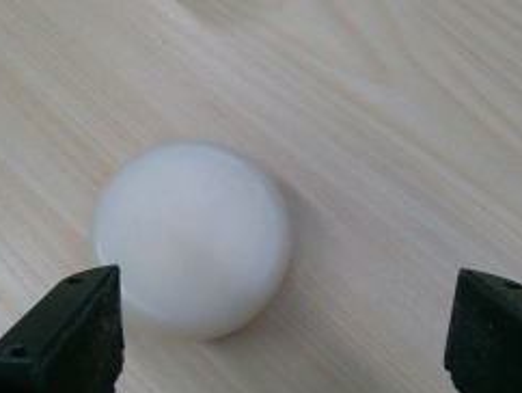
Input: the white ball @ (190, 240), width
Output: 6.2 centimetres.
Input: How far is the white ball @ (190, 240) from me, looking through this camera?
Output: 14.4 centimetres.
